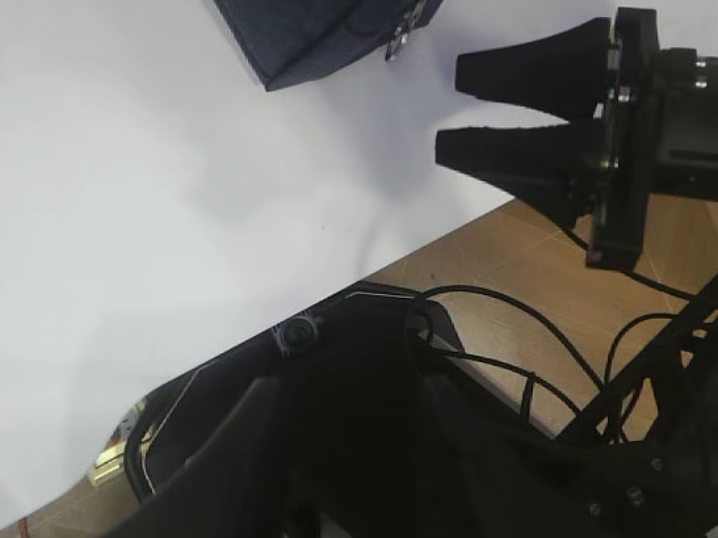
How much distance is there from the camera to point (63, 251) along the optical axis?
31.6 cm

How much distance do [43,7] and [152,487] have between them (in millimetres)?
800

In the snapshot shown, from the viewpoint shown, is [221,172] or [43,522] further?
[43,522]

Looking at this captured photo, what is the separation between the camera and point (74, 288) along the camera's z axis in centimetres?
31.7

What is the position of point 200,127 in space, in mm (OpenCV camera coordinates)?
(-85, -76, 343)

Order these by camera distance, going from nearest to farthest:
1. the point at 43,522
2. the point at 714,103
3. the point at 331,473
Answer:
the point at 714,103, the point at 331,473, the point at 43,522

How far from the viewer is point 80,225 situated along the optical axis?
1.047 feet

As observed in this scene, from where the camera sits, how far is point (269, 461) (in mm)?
94

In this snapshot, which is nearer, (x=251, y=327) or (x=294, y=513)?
(x=251, y=327)

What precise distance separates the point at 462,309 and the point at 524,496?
126.3 cm

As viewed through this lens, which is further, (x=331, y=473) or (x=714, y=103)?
(x=331, y=473)

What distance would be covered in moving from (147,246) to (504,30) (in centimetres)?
26.5

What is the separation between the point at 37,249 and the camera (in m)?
0.311

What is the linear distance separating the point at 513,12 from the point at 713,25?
18.2 centimetres

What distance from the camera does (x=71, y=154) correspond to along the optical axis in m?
0.318

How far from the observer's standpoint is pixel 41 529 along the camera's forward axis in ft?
3.465

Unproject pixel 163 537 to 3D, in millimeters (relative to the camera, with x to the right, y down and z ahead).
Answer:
(-21, 29, 70)

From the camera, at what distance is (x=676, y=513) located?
0.348 m

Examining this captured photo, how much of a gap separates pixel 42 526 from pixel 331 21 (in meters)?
1.063

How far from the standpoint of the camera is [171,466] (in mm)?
937

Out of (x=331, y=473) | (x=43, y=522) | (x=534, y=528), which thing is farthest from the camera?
(x=43, y=522)

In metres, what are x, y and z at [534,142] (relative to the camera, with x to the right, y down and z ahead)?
(0.067, -0.048, 0.248)

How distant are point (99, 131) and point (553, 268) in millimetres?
1220
